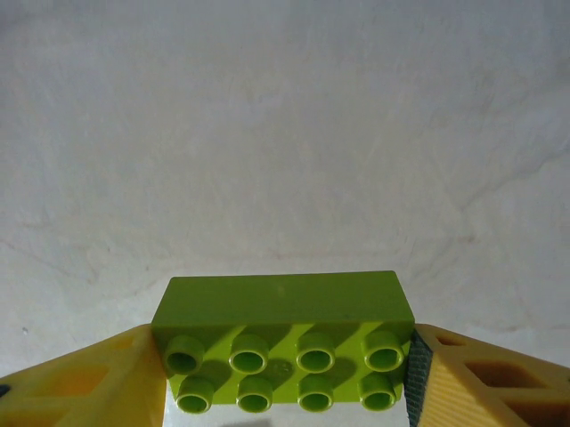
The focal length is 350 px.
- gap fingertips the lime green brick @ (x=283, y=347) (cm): 0.7
